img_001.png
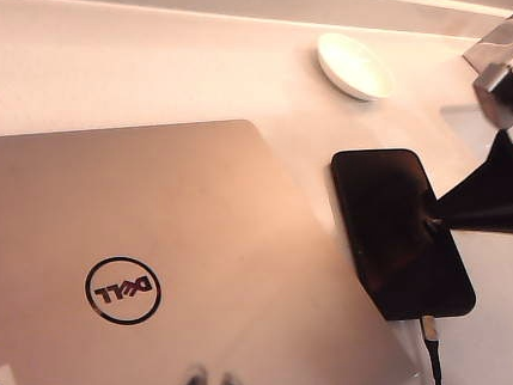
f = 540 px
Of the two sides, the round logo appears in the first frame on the left.
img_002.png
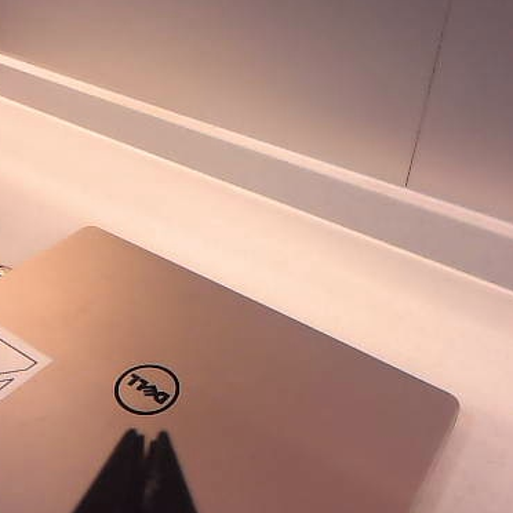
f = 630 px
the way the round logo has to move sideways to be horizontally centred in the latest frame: right.
